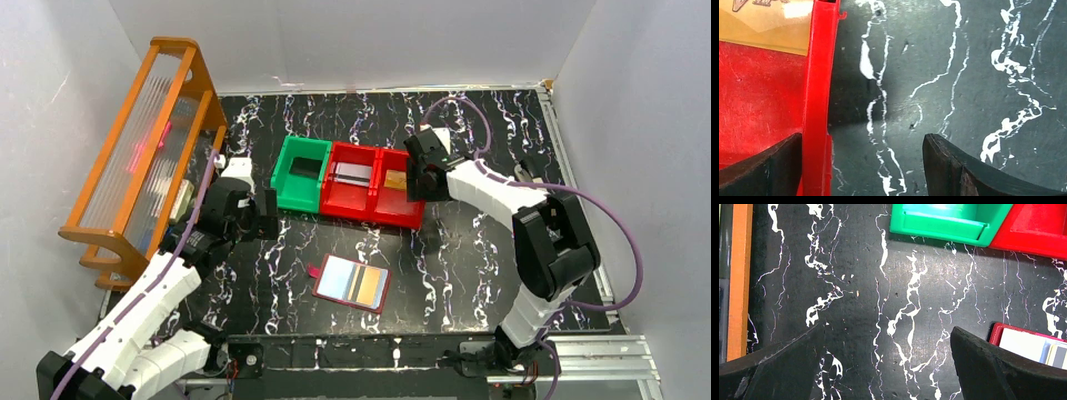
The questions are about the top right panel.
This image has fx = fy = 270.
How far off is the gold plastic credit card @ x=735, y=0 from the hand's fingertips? roughly 11.1 cm
